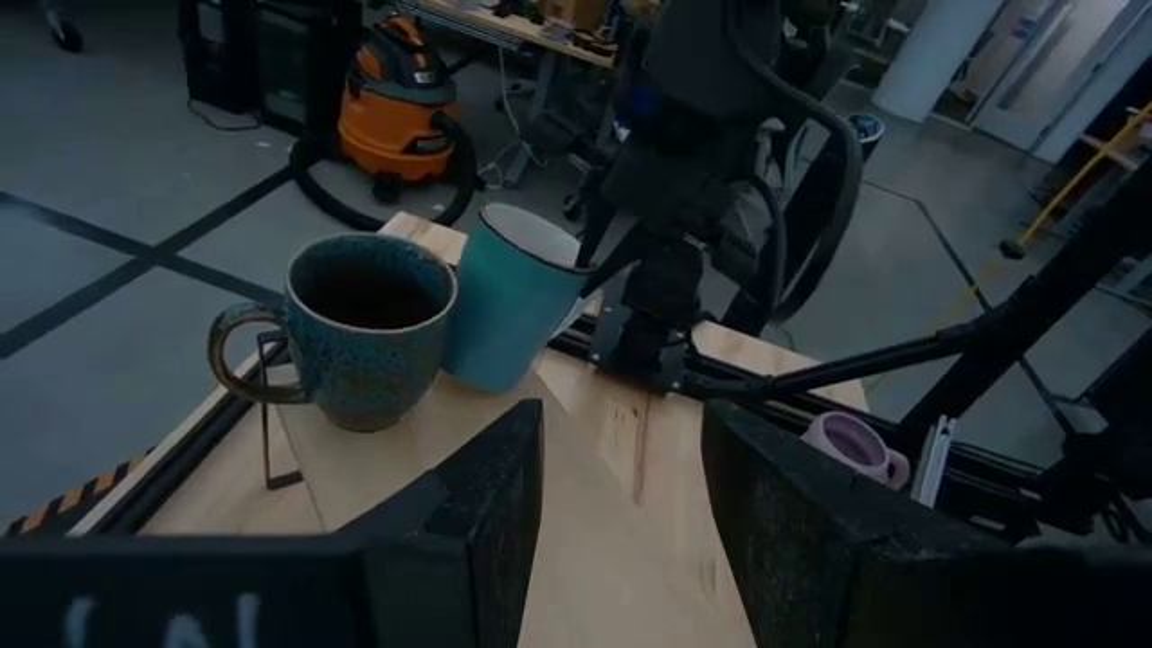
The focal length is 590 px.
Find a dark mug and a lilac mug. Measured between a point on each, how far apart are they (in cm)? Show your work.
Dark mug: at (369, 287), depth: about 39.8 cm
Lilac mug: at (837, 434), depth: about 63.9 cm
Gap across the image: about 45.1 cm
Depth gap = 63.9 - 39.8 = 24.1 cm
Straight-line distance = sqrt(gap across the image^2 + depth gap^2) = sqrt(45.1^2 + 24.1^2) = 51.1 cm
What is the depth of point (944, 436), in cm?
70.5
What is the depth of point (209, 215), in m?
2.072
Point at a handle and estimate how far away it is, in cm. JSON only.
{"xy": [242, 314], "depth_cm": 31.5}
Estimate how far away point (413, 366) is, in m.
0.353
